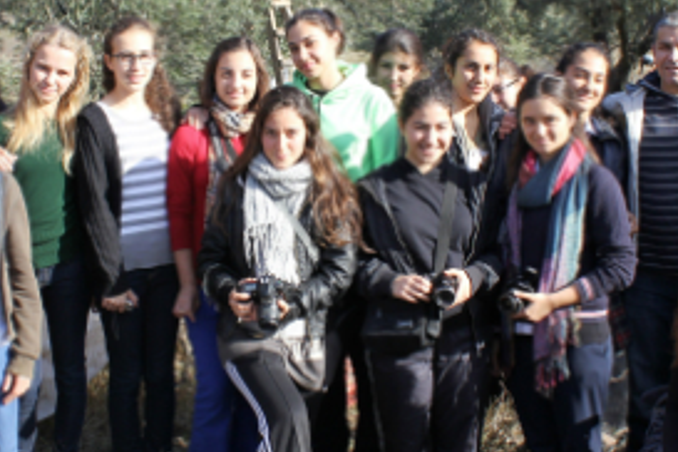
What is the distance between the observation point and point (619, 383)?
20.1 feet

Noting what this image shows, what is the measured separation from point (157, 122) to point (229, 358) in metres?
1.10

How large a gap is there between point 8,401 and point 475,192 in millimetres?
1903

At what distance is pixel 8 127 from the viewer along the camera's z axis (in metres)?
4.26

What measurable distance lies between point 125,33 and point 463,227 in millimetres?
1544

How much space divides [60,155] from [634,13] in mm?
16249

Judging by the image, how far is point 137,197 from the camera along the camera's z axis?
4335 millimetres

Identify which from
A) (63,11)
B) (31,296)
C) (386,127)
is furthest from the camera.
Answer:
(63,11)

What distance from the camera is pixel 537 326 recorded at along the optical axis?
407cm

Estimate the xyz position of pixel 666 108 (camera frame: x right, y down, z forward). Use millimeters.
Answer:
(1312, -476, 4461)

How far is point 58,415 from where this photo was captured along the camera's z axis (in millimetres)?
4458

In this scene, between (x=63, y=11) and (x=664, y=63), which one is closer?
(x=664, y=63)

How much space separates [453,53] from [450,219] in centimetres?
104

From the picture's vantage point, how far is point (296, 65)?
4.53 metres

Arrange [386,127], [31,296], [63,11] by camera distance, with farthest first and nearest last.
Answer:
[63,11] → [386,127] → [31,296]

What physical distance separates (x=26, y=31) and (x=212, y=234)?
1162 cm

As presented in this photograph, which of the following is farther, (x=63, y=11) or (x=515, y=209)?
(x=63, y=11)

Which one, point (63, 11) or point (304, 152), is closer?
point (304, 152)

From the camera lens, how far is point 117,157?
4280 millimetres

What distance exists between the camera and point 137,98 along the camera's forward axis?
4427mm

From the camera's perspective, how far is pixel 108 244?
13.9 feet

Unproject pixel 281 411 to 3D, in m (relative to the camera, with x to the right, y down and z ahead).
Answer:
(-0.20, 0.64, 3.76)

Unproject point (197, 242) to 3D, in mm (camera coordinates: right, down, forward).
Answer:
(-570, 64, 4346)
